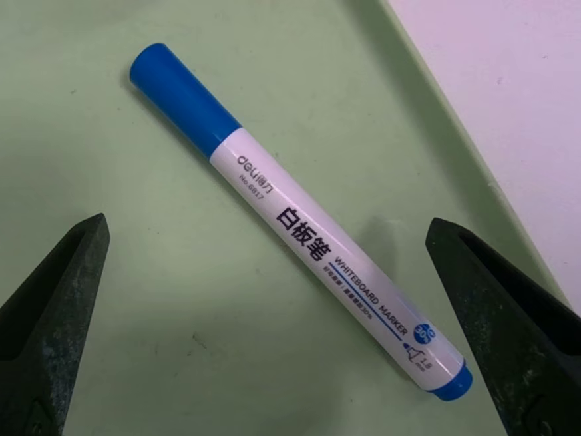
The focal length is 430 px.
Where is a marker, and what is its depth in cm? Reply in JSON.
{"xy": [333, 247], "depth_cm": 13.0}
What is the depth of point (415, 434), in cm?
14.2
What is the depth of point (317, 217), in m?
0.13
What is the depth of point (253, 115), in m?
0.15
